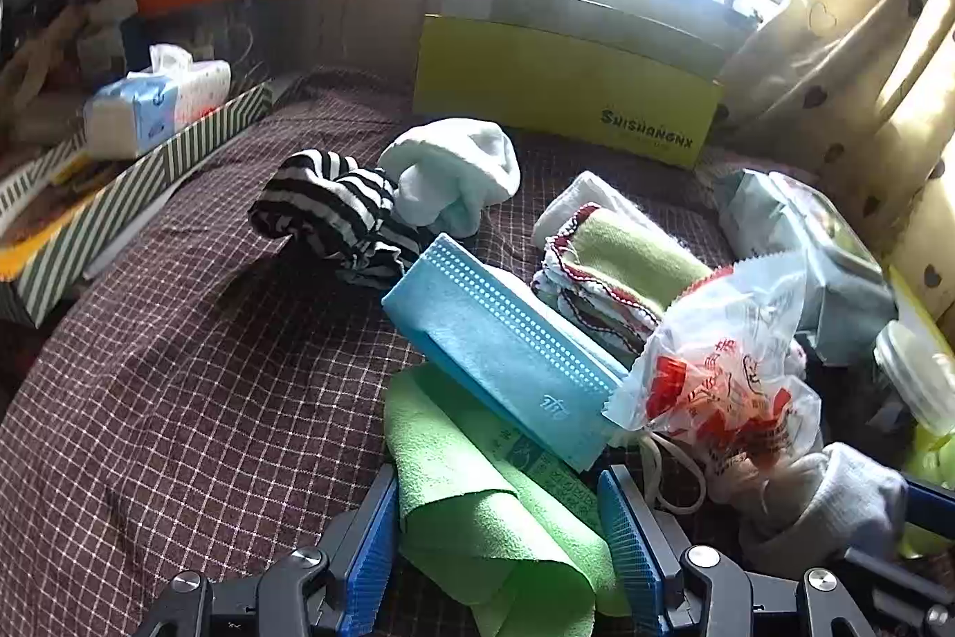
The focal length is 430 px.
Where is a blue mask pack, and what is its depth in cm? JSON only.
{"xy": [473, 318], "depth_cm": 12.7}
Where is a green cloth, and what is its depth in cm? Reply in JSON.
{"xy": [531, 572], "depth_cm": 9.5}
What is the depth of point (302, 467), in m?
0.122
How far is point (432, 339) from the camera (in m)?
0.130
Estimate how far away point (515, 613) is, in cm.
9.4
